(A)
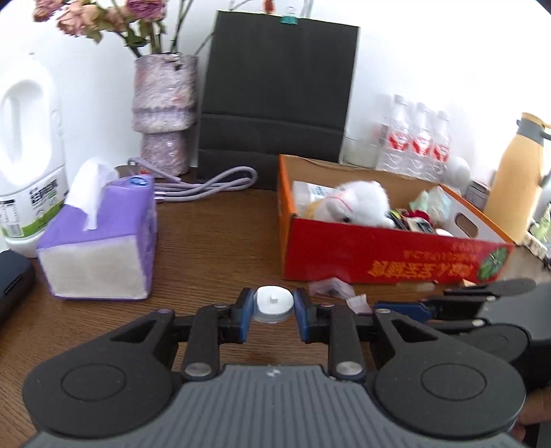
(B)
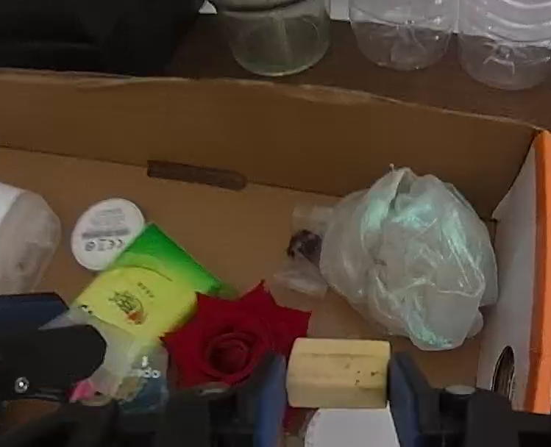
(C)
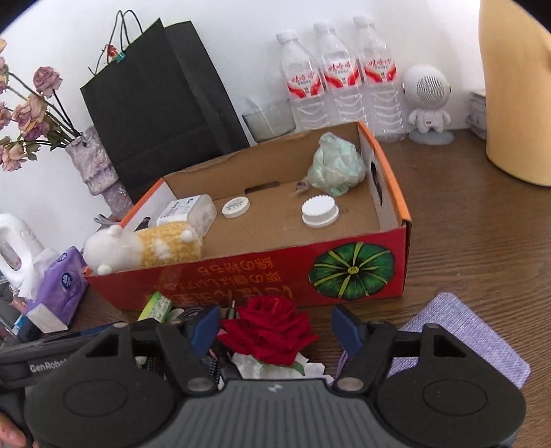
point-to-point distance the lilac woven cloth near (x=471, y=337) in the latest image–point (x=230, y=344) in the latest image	0.155 metres.
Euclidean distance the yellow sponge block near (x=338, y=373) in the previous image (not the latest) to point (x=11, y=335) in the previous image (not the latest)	0.092 metres.
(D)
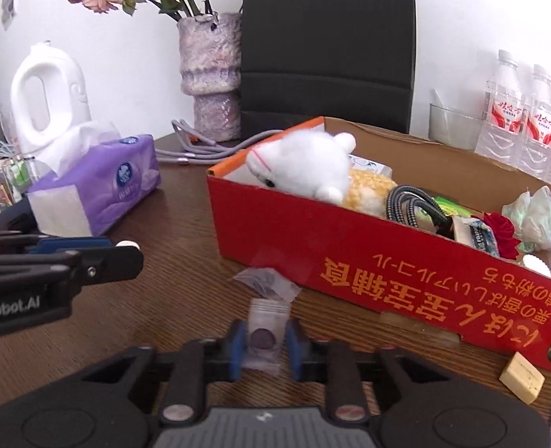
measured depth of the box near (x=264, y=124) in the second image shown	0.234 metres.
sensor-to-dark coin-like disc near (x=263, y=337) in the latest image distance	0.123 metres.
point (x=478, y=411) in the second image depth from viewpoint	0.083 metres.
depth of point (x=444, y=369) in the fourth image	0.067 metres.
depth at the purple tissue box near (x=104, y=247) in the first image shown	0.161 metres.
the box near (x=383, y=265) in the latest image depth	0.155 metres.
